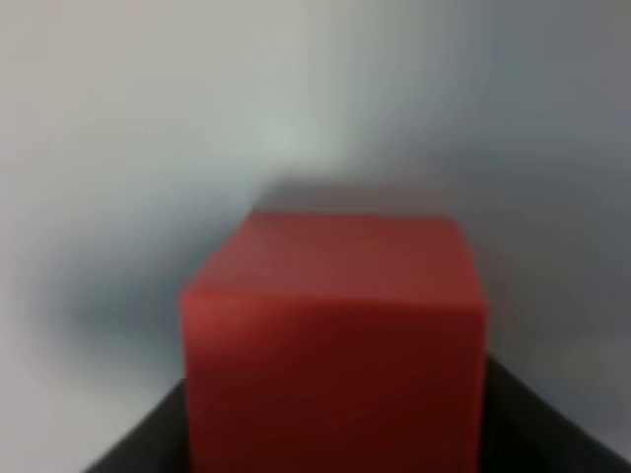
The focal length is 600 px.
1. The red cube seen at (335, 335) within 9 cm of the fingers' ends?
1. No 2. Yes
2. Yes
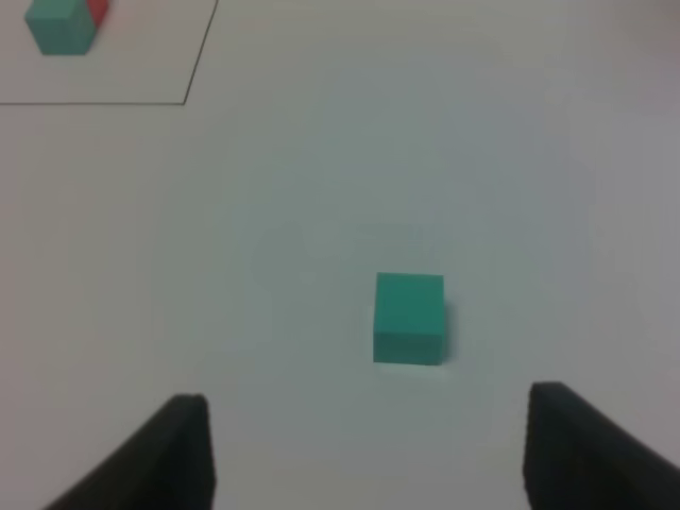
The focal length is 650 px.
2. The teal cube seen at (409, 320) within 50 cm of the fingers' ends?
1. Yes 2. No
1. Yes
